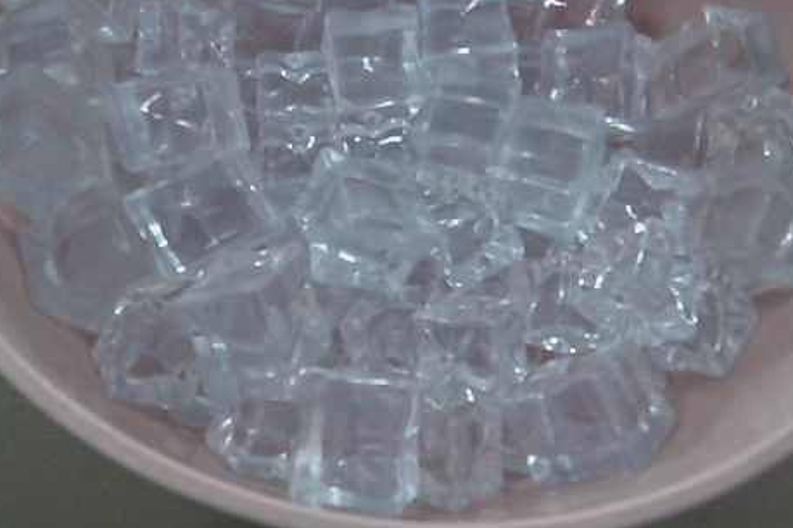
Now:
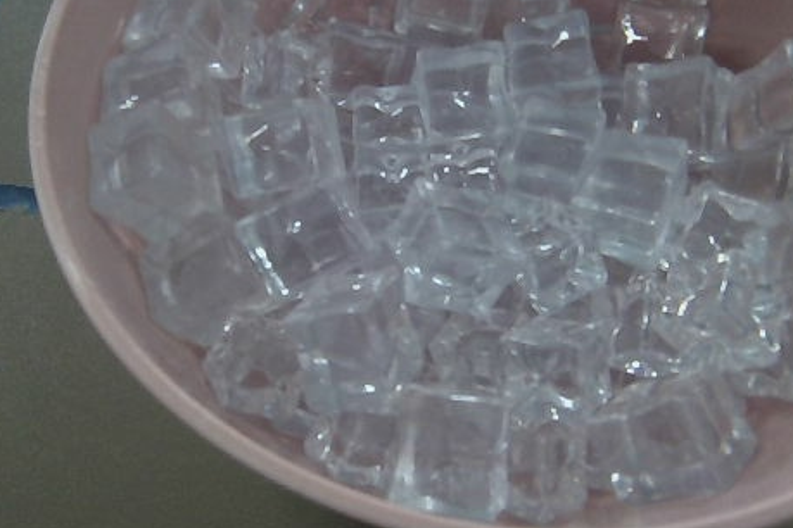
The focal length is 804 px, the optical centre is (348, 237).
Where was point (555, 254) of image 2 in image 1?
[469, 227]
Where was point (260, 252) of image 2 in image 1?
[154, 229]
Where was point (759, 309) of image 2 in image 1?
[677, 281]
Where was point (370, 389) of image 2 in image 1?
[270, 374]
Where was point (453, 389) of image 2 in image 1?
[364, 371]
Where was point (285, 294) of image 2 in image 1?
[182, 272]
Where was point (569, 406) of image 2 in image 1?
[483, 386]
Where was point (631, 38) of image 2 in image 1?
[550, 4]
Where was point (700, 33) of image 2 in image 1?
out of view
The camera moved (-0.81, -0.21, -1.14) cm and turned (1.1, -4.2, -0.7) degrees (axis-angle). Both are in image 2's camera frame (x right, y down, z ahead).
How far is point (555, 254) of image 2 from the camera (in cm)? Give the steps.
Same point in image 1: (469, 227)
Lens distortion: small
Without the rotation = (469, 227) rotated by (-1.1, 4.2, 0.7) degrees = (530, 244)
Parallax in x = 530 - 555 = -25 px
Pixels from centre = 530 - 348 = 182 px
Depth = (focal length * move right - pixels from centre * move ahead) / parallax = (804 * (-0.81) - 182 * (-1.14)) / (-25) = (-651.24 - (-207.48)) / (-25) = -443.76 / (-25) = 17.8 cm
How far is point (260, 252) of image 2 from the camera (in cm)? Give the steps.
Same point in image 1: (154, 229)
Lens distortion: small
Without the rotation = (154, 229) rotated by (-1.1, 4.2, 0.7) degrees = (215, 242)
Parallax in x = 215 - 260 = -45 px
Pixels from centre = 215 - 348 = -133 px
Depth = (focal length * move right - pixels from centre * move ahead) / parallax = (804 * (-0.81) - (-133) * (-1.14)) / (-45) = (-651.24 - 151.62) / (-45) = -802.86 / (-45) = 17.8 cm
